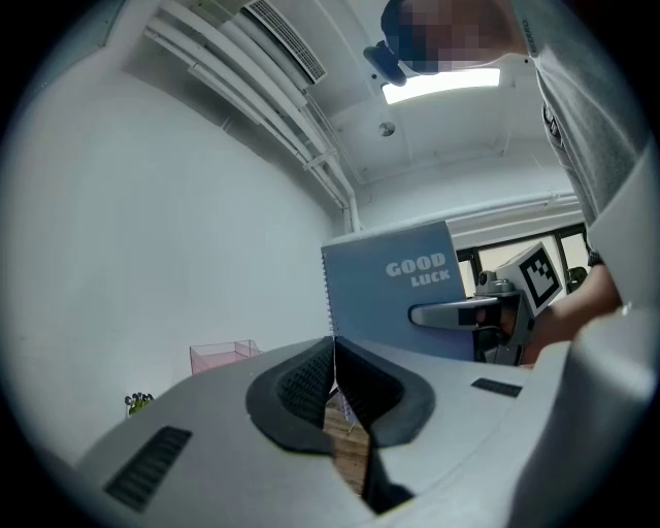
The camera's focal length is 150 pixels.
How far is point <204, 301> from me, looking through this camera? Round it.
72 centimetres.

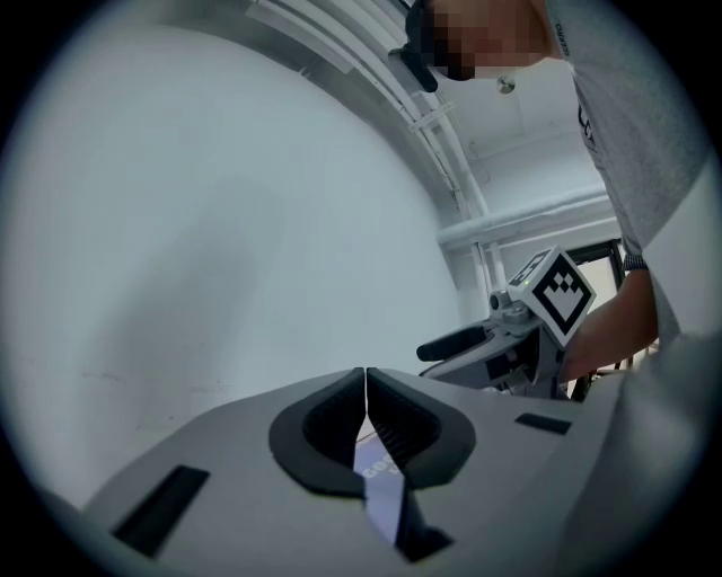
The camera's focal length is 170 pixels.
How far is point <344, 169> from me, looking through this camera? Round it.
66 centimetres.

